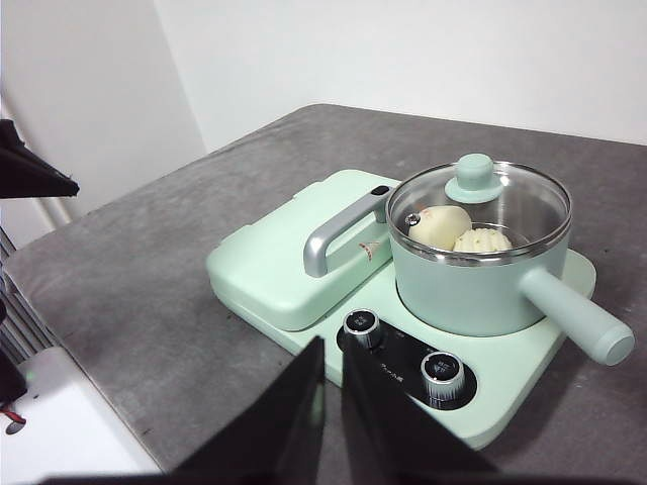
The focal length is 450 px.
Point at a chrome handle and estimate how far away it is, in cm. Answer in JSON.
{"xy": [371, 202], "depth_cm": 47.5}
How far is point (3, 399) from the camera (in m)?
0.502
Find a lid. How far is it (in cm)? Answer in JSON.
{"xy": [506, 197], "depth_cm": 41.8}
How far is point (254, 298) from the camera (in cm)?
45.7
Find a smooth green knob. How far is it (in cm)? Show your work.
Pixel: (475, 184)
Endpoints: (474, 154), (474, 202)
Size in the image = 202 − 154 = 48 px
True size ≈ 4.1 cm
Depth = focal length × true size ÷ size in the image = 450 × 4.1 ÷ 48 = 38.4 cm
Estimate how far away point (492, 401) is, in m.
0.345
